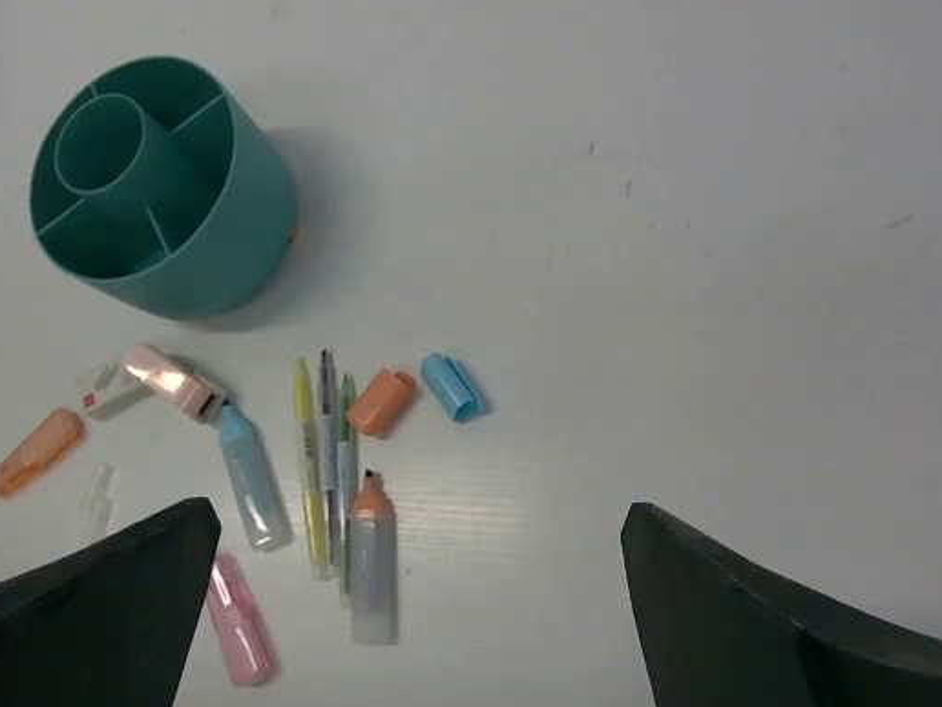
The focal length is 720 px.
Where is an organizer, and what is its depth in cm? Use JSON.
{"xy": [161, 194], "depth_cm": 41.5}
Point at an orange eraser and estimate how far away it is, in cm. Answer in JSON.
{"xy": [380, 404], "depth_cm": 43.2}
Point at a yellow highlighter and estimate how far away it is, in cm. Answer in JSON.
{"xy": [303, 395], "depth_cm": 46.5}
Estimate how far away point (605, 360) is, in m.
0.416
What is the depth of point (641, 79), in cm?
44.2
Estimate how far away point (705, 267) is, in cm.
40.9
